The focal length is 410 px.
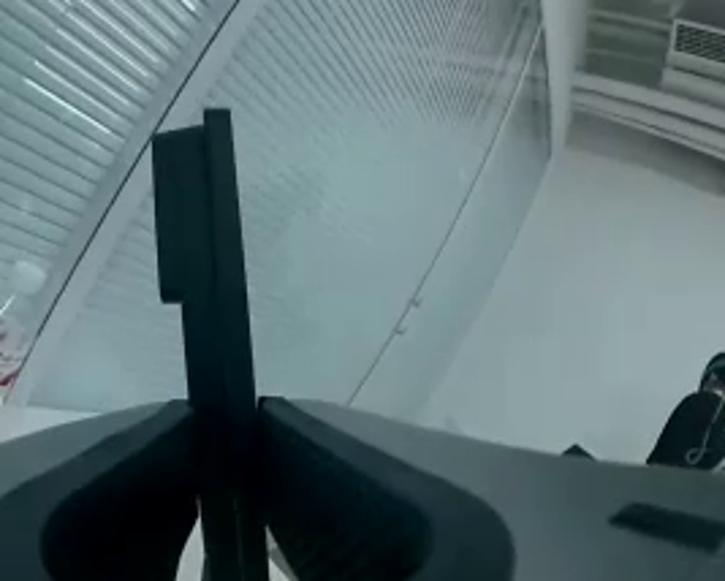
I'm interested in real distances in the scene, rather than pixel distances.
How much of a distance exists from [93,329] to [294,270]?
0.41 m

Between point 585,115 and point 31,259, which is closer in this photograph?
point 31,259

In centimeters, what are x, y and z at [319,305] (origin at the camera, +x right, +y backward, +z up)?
(-9.6, -94.5, -3.5)

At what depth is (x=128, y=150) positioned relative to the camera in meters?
0.41

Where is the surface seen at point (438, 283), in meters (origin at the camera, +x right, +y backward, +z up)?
(0.272, -1.545, 0.022)

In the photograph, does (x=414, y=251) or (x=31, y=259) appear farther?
(x=414, y=251)

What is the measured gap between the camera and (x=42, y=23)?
26.3cm

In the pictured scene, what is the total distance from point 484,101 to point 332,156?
73.9 cm

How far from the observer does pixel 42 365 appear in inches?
16.38

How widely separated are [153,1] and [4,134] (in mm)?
235

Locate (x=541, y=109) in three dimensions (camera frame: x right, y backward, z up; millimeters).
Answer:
(866, -1831, 781)

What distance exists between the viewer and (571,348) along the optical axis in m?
2.31

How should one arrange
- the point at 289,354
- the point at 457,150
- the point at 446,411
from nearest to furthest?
the point at 289,354 < the point at 457,150 < the point at 446,411

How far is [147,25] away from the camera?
0.36m

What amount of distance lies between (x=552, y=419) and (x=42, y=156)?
2491 millimetres

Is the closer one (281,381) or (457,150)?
(281,381)

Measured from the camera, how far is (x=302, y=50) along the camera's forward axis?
1.840ft

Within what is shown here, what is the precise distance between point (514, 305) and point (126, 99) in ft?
7.57

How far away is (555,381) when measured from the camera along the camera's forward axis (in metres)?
2.29

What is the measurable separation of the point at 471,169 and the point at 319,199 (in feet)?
2.49

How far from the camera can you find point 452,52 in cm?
95.0

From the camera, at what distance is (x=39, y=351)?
40.4 cm

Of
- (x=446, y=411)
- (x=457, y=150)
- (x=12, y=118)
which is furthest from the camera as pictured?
(x=446, y=411)
